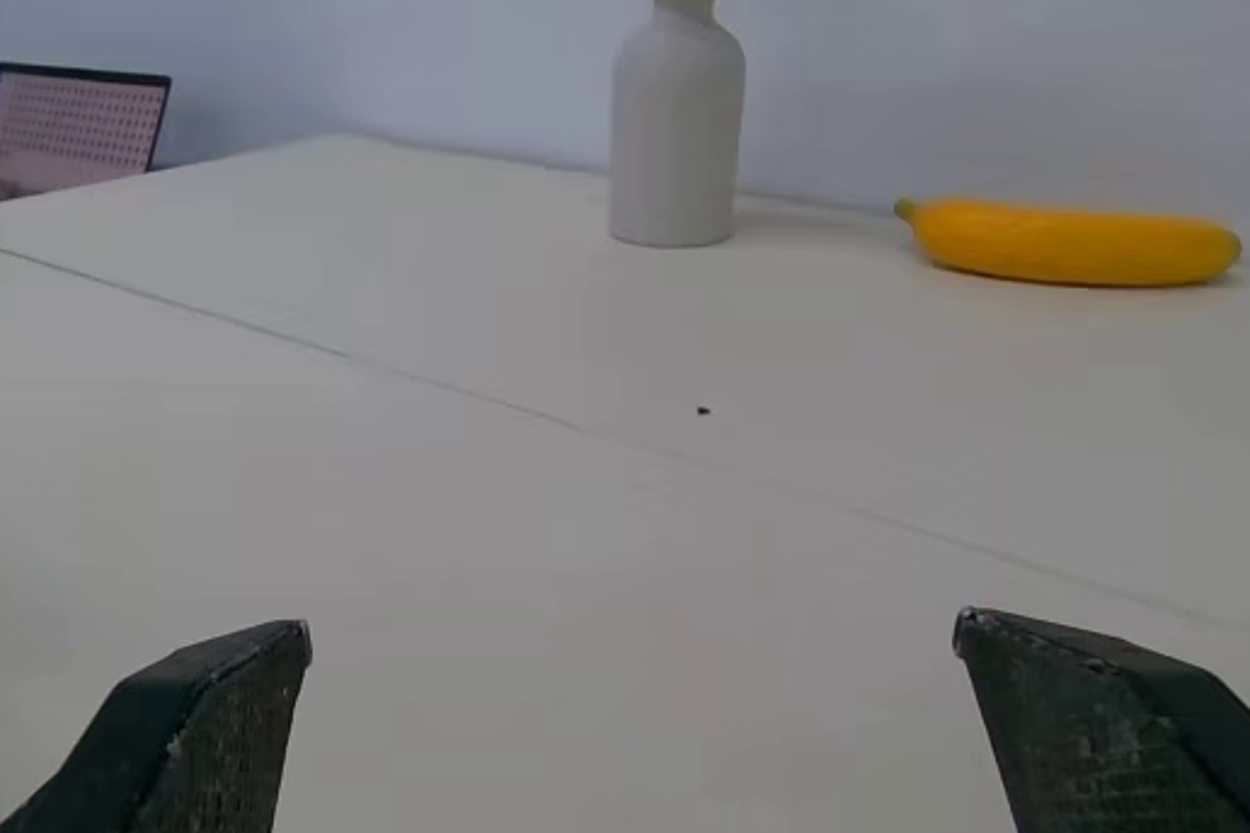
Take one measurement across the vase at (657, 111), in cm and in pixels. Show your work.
True size ≈ 7.7 cm
Edge pixels: (611, 110), (741, 114)
Apparent size = √((741 − 611)² + (114 − 110)²) = 130 px
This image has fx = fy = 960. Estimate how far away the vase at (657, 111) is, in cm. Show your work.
Depth = focal length × true size ÷ apparent size = 960 × 7.7 ÷ 130 = 56.9 cm
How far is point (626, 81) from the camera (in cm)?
55.8
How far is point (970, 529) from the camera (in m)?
0.302
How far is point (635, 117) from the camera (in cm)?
56.5
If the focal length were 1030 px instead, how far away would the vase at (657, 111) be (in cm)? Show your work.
Depth = focal length × true size ÷ apparent size = 1030 × 7.7 ÷ 130 = 61.0 cm
